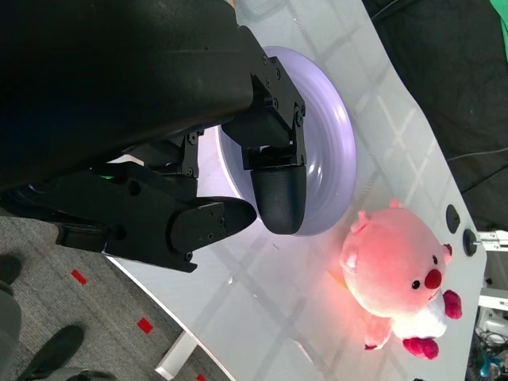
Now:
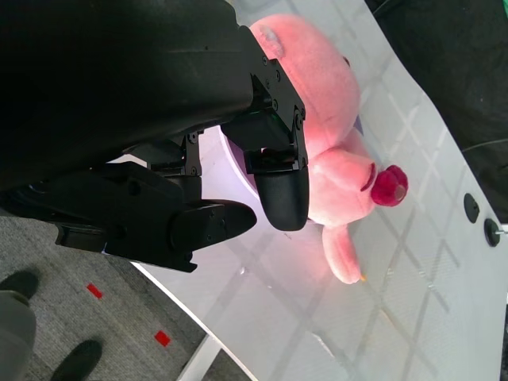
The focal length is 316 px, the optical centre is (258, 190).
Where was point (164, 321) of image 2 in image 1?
[148, 309]
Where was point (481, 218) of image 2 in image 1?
[461, 229]
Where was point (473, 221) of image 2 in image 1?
[453, 231]
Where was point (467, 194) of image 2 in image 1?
[449, 205]
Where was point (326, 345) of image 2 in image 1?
[306, 351]
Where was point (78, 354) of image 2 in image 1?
[60, 339]
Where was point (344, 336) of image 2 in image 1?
[323, 342]
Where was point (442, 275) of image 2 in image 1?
hidden
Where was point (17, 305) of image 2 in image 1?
[3, 297]
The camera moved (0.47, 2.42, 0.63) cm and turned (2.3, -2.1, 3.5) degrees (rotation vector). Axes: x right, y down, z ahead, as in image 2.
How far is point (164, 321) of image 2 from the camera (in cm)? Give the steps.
Same point in image 1: (148, 309)
Lens distortion: small
With the camera's turn undone = (148, 309) rotated by (-2.3, 2.1, -3.5) degrees = (167, 328)
Disparity in y = 328 - 321 = 7 px, too small to triangulate
Depth by eye ≈ 91.6 cm
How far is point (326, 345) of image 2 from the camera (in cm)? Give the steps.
Same point in image 1: (306, 351)
Lens distortion: small
With the camera's turn undone = (306, 351) rotated by (-2.3, 2.1, -3.5) degrees = (330, 365)
Disparity in y = 365 - 345 = 20 px
Pixels from centre = 365 - 190 = 175 px
Depth = (focal length * move down - pixels from centre * move ahead) / disparity = (316 * 2.42 - 175 * 0.63) / 20 = (764.72 - 110.25) / 20 = 654.47 / 20 = 32.7 cm
